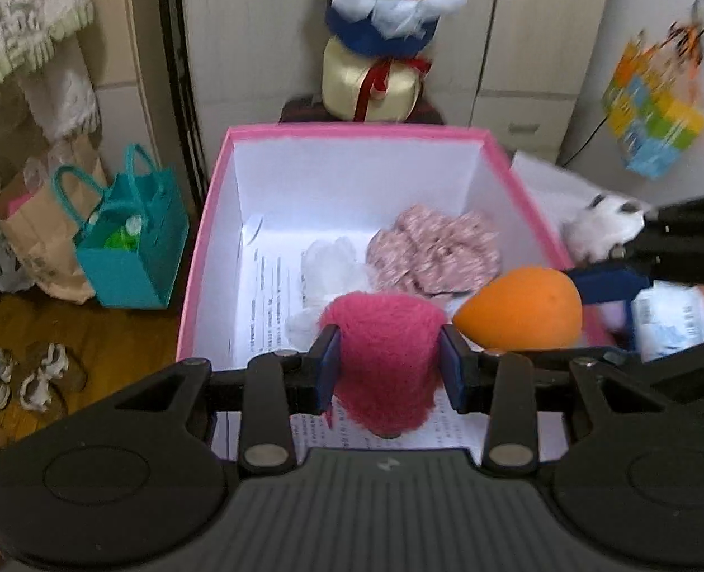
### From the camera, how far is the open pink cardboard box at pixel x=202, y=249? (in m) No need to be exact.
Roughly 0.21 m

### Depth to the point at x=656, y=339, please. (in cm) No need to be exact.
Roughly 26 cm

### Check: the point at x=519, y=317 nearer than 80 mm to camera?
No

